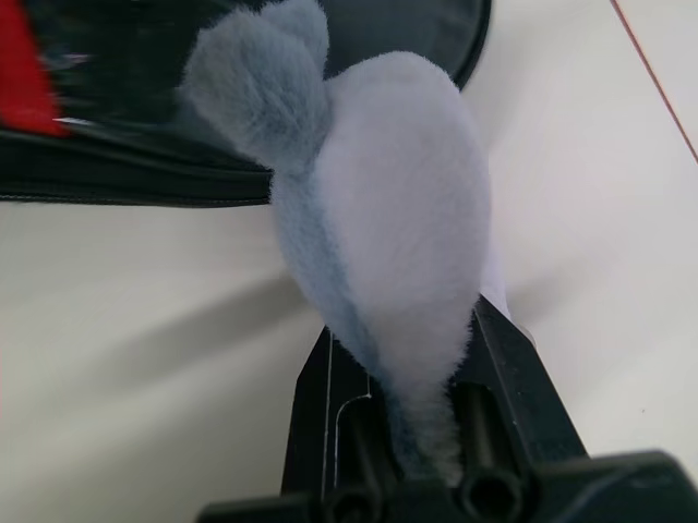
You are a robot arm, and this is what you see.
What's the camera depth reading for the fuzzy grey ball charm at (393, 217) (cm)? 6.1cm.
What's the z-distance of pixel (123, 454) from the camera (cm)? 10.9cm.
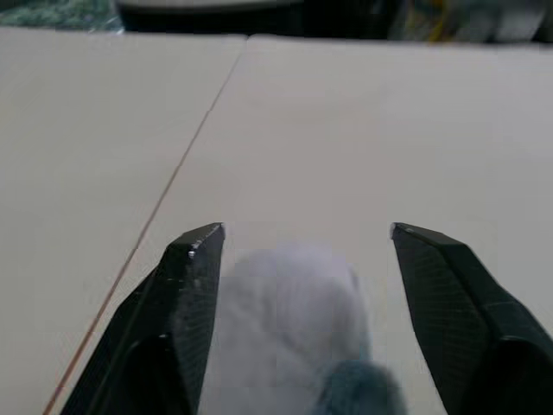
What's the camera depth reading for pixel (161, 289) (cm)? 6.5cm.
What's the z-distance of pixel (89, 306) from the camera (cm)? 17.6cm.
